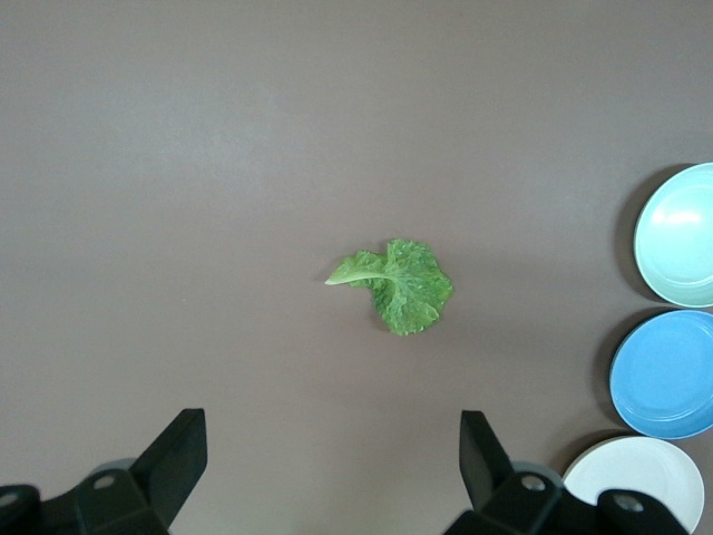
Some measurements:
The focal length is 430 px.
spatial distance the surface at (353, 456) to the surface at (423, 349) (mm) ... 199
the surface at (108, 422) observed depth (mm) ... 637
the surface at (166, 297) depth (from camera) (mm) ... 607
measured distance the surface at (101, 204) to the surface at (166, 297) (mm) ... 151
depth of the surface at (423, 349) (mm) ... 632
